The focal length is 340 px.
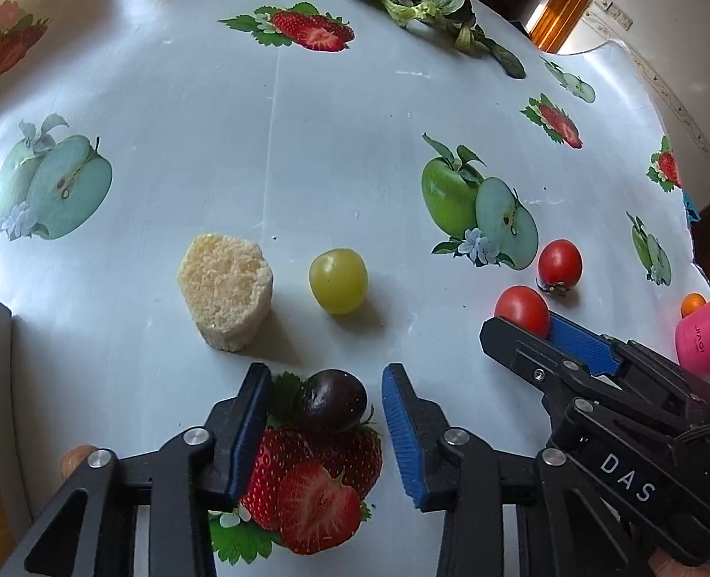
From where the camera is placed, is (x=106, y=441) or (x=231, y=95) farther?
(x=231, y=95)

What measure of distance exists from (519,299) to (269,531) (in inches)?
5.86

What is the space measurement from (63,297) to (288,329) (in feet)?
0.34

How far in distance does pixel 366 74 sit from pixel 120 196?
0.16 metres

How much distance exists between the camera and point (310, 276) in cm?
13.3

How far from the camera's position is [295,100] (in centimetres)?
16.3

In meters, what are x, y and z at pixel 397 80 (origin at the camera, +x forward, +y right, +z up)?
(0.196, 0.032, 0.141)

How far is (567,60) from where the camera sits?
1.144ft

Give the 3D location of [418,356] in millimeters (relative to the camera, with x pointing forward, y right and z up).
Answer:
(146, 28, -30)

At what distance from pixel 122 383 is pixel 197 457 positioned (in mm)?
66

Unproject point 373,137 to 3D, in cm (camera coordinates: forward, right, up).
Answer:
(17.3, 1.1, 8.3)

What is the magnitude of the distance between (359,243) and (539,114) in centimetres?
25.2

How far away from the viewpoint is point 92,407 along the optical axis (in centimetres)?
9.7

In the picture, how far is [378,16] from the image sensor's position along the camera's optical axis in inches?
8.61

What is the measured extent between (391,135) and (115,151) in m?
0.15

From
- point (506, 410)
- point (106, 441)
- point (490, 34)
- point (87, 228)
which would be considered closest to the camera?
point (106, 441)

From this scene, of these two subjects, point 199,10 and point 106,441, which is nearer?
point 106,441

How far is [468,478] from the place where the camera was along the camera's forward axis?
0.209 ft

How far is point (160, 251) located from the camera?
0.13 meters

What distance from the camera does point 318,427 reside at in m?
0.11

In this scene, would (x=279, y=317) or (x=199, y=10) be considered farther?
(x=199, y=10)

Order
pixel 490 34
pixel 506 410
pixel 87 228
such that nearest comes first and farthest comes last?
pixel 87 228
pixel 506 410
pixel 490 34

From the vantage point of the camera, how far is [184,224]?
133 millimetres
